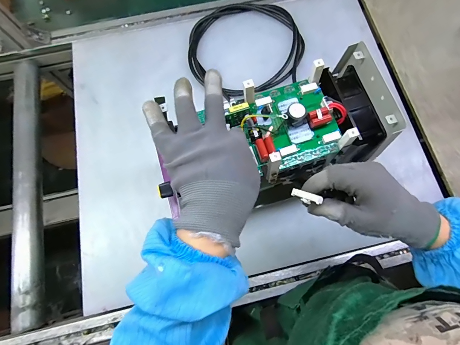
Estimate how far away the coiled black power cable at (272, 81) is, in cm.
62.4
